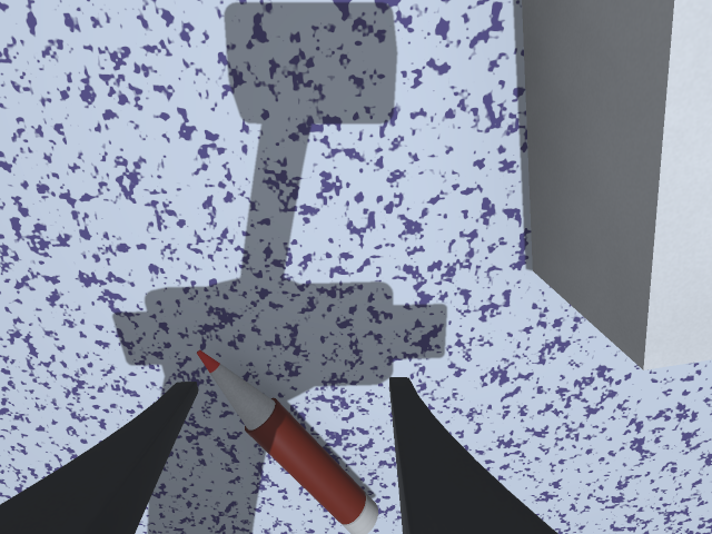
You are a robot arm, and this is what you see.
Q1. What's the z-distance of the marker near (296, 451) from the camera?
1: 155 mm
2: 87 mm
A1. 1

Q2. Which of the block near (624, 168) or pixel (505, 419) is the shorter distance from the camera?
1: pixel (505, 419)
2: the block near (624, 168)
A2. 2

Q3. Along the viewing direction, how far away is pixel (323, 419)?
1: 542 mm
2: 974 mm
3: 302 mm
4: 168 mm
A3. 4

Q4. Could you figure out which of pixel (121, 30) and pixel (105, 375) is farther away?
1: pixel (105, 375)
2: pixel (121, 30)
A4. 1

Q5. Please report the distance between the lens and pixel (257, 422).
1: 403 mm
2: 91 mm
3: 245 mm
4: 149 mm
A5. 4

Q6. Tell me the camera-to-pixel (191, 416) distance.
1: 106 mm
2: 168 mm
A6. 2

